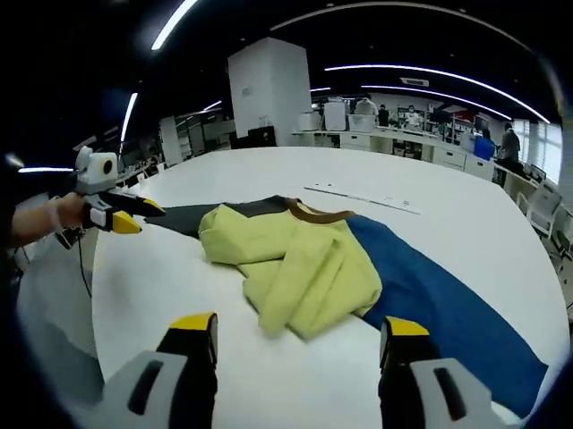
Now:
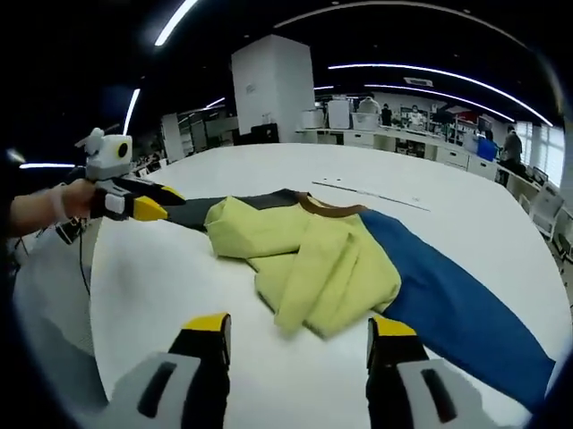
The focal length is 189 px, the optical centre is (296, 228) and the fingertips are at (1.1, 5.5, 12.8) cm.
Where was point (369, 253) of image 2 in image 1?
[353, 258]
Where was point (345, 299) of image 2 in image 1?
[326, 304]
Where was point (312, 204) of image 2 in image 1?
[301, 210]
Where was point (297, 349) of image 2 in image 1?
[280, 349]
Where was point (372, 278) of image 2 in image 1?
[355, 283]
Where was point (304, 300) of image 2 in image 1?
[287, 304]
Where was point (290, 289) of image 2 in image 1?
[274, 293]
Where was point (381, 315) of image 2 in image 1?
[361, 319]
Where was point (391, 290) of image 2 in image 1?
[372, 295]
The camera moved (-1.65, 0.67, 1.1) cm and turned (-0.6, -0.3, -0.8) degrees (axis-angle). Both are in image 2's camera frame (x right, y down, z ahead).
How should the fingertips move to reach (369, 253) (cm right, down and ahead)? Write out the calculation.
In image 1: (353, 258)
Lens distortion: too large to triangulate
Estimated depth ≈ 21.9 cm
Right of the camera ≈ 8.9 cm
Down from the camera ≈ 3.0 cm
Offset = (right, down, depth) − fingertips = (8.9, 3.0, 21.9) − (1.1, 5.5, 12.8) = (7.8, -2.5, 9.1) cm
Would closing now pinch that exact spot? no
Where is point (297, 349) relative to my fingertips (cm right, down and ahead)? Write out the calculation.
In image 1: (280, 349)
Lens distortion: too large to triangulate
Estimated depth ≈ 13.6 cm
Right of the camera ≈ 0.1 cm
Down from the camera ≈ 10.1 cm
Offset = (right, down, depth) − fingertips = (0.1, 10.1, 13.6) − (1.1, 5.5, 12.8) = (-1.0, 4.6, 0.8) cm
Would closing now pinch that exact spot? no
